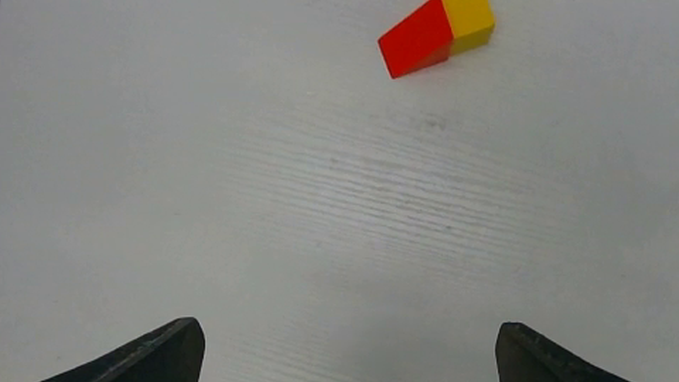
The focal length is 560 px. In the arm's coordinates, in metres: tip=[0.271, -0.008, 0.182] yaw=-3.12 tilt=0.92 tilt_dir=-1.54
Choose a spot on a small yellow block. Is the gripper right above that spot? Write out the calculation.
Small yellow block: pixel (467, 6)
Where the gripper would land: (365, 308)
Error right in the picture: about 0.053 m
Error up in the picture: about 0.160 m
Picture right, in the arm's axes = (cos(yaw), sin(yaw)) = (cos(-3.12), sin(-3.12)) = (-1.000, -0.022)
Picture up, in the arm's axes = (-sin(yaw), cos(yaw)) = (0.022, -1.000)
Move = error right * picture right + error up * picture up = 0.053 * (-1.000, -0.022) + 0.160 * (0.022, -1.000) = (-0.049, -0.161) m
New position = tip + move = (0.271, -0.008) + (-0.049, -0.161) = (0.222, -0.169) m
Length of the move = sqrt((-0.049)^2 + (-0.161)^2) = 0.168 m
Lined up (within 0.02 m)? 0.168 >= 0.02, so no
